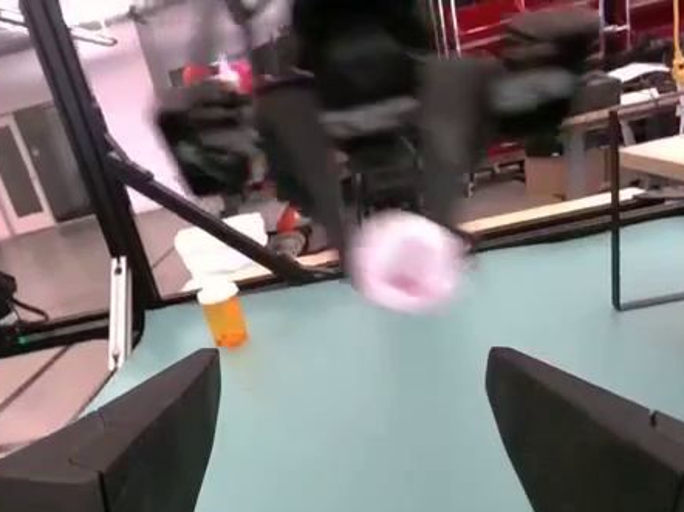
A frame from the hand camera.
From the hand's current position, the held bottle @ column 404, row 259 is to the right.
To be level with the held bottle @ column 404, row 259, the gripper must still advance 7 centimeters.
